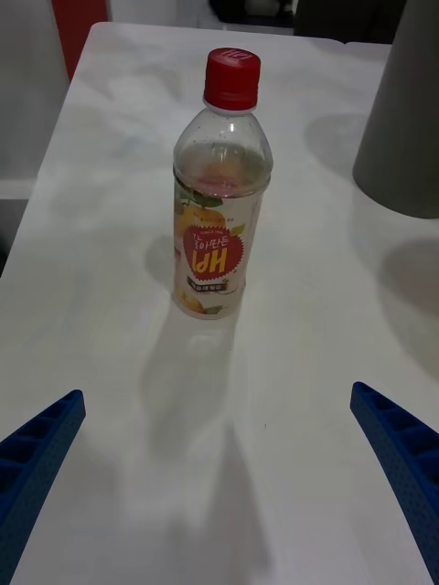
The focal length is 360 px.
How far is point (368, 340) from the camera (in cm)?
34.0
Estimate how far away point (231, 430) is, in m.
0.277
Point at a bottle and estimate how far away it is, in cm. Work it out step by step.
Location: (218, 188)
Opposite edges: (174, 183), (268, 184)
Size in the image = sqrt((268 - 174)^2 + (184 - 183)^2) = 94 px
Real size: about 6.2 cm
Distance from the camera = focal length * real size / size in the image = 360 * 6.2 / 94 = 23.7 cm
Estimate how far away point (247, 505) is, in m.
0.247
